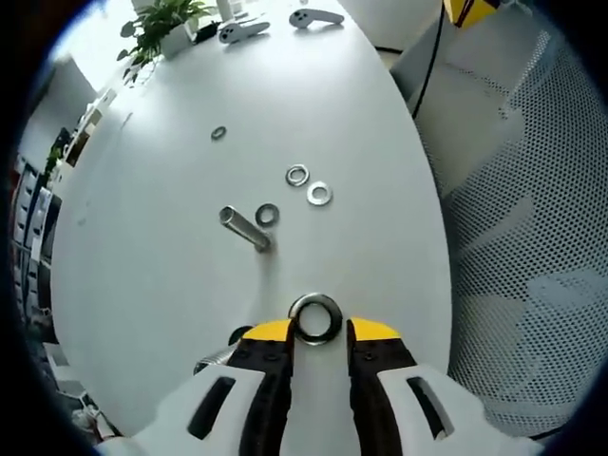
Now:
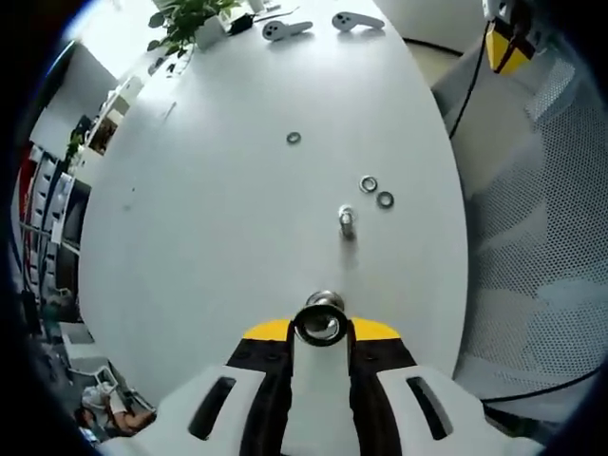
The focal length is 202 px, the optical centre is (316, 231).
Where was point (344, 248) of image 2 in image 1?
[262, 264]
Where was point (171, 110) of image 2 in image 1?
[127, 120]
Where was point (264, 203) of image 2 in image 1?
[179, 211]
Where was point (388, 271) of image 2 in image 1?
[325, 295]
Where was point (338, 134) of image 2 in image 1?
[268, 122]
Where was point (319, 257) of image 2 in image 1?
[232, 277]
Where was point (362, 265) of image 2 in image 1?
[287, 287]
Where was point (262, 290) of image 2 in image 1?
[176, 316]
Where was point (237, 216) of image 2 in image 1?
[155, 227]
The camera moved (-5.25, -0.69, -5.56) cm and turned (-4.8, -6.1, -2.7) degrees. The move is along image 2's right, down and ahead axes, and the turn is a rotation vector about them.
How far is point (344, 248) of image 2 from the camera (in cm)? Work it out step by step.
Match in image 1: (262, 264)
Lens distortion: small
Without the rotation = (262, 264) rotated by (4.8, 6.1, 2.7) degrees = (284, 244)
Shift in x = 284 - 344 = -60 px
Pixels from centre = 284 - 316 = -32 px
Depth = (focal length · move right - pixels from centre · move ahead) / shift = (202 · (-5.25) - (-32) · (-5.56)) / (-60) = (-1060.5 - 177.92) / (-60) = -1238.42 / (-60) = 20.6 cm
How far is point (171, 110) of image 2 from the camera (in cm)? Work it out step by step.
Match in image 1: (127, 120)
Lens distortion: too large to triangulate
Depth ≈ 34.3 cm
